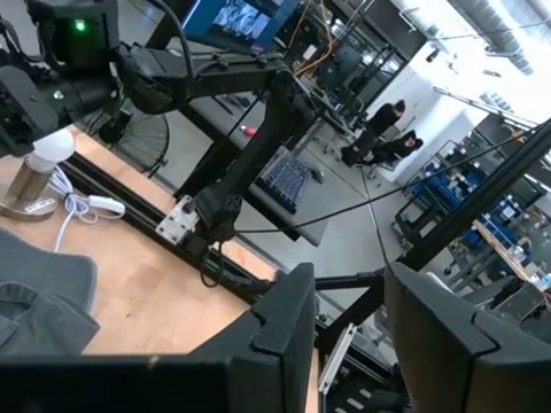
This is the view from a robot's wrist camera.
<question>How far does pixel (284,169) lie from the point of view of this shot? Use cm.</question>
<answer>134.8 cm</answer>
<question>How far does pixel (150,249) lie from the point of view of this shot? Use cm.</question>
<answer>74.5 cm</answer>
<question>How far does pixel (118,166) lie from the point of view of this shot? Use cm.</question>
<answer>86.6 cm</answer>
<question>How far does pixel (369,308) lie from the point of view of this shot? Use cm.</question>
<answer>77.7 cm</answer>
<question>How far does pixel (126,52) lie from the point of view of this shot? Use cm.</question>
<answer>44.3 cm</answer>
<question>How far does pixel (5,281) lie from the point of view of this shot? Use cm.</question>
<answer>49.7 cm</answer>
